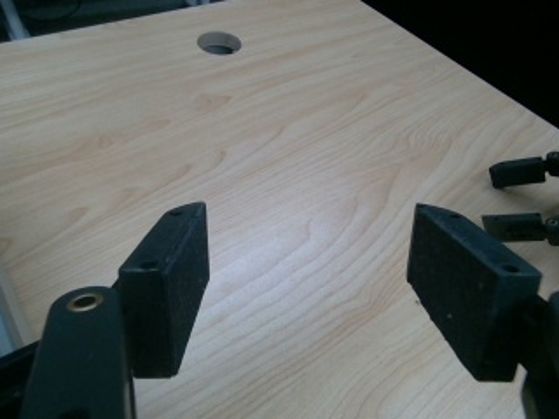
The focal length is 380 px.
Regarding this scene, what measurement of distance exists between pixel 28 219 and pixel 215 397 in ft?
0.58

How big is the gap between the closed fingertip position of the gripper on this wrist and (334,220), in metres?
0.18

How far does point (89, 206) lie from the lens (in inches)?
10.64

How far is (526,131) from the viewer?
0.41m

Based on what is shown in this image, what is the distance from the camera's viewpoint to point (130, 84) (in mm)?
357

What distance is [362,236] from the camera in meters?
0.29

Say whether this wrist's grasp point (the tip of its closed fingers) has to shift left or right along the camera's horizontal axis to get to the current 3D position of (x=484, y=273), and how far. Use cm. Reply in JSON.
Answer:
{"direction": "right", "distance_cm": 3.2}

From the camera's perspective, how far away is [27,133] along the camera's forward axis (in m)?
0.30

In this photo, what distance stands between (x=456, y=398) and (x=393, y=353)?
43mm

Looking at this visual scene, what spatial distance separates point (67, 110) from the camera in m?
0.33

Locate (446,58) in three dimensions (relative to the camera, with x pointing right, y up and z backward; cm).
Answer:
(20.9, 19.0, -47.7)

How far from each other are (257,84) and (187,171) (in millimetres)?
138

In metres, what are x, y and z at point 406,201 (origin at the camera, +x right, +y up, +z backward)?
(0.106, 0.007, -0.319)

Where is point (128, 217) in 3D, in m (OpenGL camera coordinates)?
(-0.108, -0.006, -0.270)

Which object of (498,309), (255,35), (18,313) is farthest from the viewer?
(255,35)

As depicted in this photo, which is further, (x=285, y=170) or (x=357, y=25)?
(x=357, y=25)

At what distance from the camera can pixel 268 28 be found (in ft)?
1.50

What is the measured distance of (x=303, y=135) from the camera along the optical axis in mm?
350

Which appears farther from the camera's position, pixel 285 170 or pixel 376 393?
pixel 285 170

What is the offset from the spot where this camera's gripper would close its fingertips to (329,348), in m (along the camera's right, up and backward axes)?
(0.023, -0.078, -0.121)

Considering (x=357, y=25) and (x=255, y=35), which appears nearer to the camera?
(x=255, y=35)

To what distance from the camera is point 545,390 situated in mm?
63

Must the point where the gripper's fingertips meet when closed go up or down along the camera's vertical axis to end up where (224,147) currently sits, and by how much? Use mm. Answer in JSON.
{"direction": "up", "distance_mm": 61}

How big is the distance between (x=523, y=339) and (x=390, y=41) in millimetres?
486

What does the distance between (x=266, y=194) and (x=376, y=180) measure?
0.10 m

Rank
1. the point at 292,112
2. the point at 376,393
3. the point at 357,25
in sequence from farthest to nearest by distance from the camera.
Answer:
the point at 357,25 → the point at 292,112 → the point at 376,393

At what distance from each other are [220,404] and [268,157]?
0.19 m
